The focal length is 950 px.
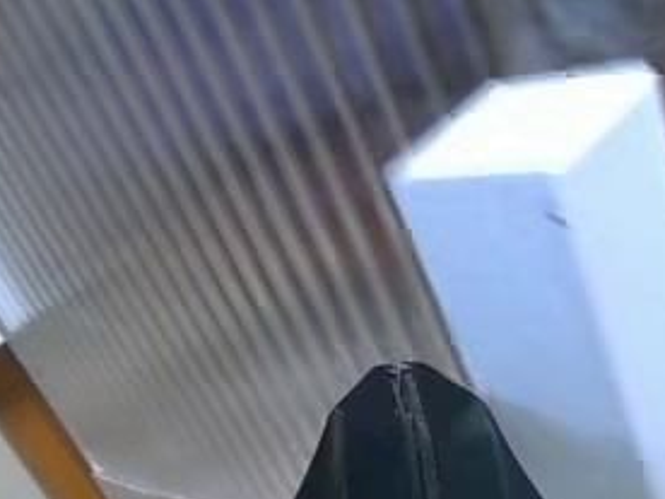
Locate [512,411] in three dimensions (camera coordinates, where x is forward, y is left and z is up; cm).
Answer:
(9.1, -1.7, -1.6)

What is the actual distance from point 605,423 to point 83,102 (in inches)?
4.20

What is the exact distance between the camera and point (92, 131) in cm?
16.3

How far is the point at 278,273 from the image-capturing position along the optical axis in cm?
14.9

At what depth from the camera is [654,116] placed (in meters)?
0.084

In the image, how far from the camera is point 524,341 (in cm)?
8.7

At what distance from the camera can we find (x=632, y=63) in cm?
8.9

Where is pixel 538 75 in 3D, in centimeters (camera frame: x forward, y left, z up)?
(9.6, -2.0, 1.7)

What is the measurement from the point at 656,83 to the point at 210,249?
8.8 cm

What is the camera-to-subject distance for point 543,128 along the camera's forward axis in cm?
8.5

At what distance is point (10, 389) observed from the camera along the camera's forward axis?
0.869ft

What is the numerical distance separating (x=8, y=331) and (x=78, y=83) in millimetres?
108

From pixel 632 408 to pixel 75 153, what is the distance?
0.379 ft

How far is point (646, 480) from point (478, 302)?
23 mm

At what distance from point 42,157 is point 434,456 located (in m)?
0.120

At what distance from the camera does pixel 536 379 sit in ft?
0.287

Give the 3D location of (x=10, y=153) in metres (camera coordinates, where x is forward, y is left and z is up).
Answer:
(0.182, 0.061, 0.018)

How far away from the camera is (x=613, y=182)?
0.266 ft
